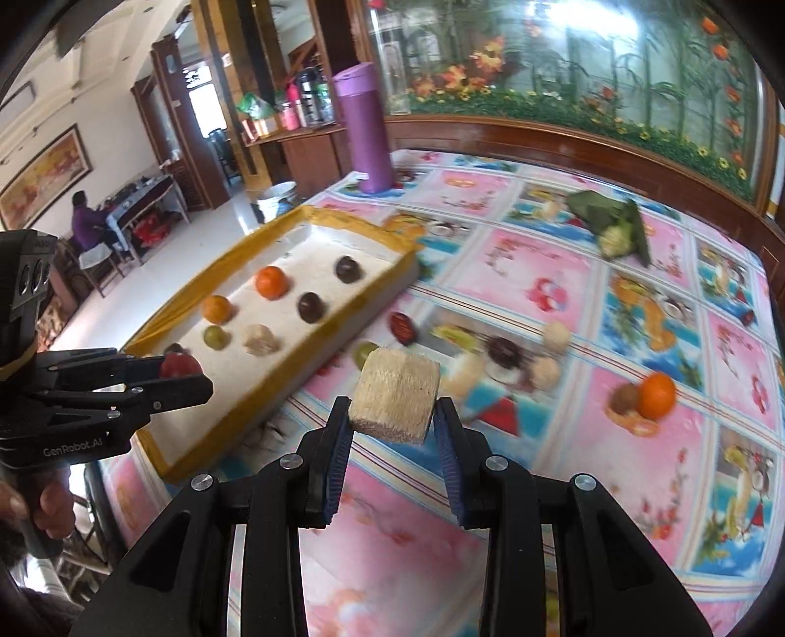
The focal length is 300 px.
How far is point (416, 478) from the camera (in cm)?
16.8
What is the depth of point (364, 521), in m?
0.153
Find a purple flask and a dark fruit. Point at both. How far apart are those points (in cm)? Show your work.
Purple flask: pixel (355, 85), depth: about 32.7 cm
Dark fruit: pixel (402, 326), depth: about 23.3 cm
Offset in the image plane: about 35.1 cm
Depth offset = 32.7 - 23.3 = 9.4 cm
Straight-line distance = sqrt(offset in the image plane^2 + depth offset^2) = sqrt(35.1^2 + 9.4^2) = 36.3 cm
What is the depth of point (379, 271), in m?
0.303
